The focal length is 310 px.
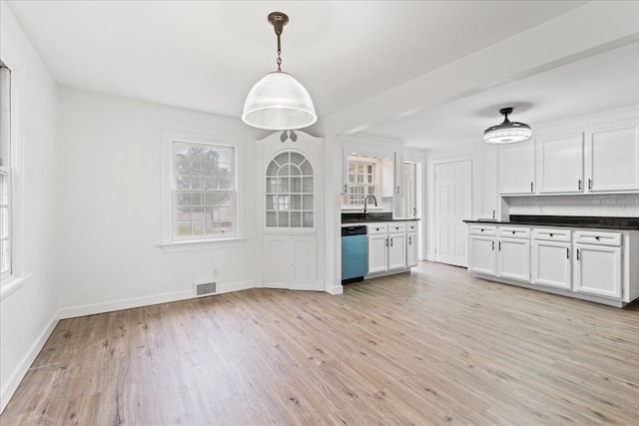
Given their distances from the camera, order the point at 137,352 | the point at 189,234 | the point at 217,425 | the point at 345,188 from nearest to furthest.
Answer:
the point at 217,425
the point at 137,352
the point at 189,234
the point at 345,188

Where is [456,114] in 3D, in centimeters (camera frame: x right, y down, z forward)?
(187, -134, 423)

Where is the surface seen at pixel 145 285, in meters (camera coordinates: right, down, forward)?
(-2.16, 0.90, 3.86)

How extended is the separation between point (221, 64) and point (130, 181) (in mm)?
1916

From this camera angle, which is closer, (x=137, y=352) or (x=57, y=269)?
(x=137, y=352)

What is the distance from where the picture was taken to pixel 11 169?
7.30 feet

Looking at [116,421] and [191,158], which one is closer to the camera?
[116,421]

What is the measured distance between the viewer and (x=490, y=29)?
7.39 ft

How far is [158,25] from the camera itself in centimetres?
224

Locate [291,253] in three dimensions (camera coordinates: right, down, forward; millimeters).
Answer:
(-419, 602, 4586)

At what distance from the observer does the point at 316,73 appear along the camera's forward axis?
9.93 ft

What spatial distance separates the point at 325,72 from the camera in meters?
3.00

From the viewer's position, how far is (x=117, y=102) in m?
3.66

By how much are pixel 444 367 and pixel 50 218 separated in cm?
386

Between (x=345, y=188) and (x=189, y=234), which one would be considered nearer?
(x=189, y=234)

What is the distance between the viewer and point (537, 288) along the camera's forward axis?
14.9 feet

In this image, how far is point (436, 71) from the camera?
113 inches

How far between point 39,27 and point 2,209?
134 cm

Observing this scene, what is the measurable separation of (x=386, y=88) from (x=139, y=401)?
345 centimetres

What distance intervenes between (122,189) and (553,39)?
4.33 meters

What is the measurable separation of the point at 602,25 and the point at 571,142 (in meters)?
3.23

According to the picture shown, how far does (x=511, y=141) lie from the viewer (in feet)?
13.0

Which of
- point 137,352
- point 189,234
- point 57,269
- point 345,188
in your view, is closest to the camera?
point 137,352
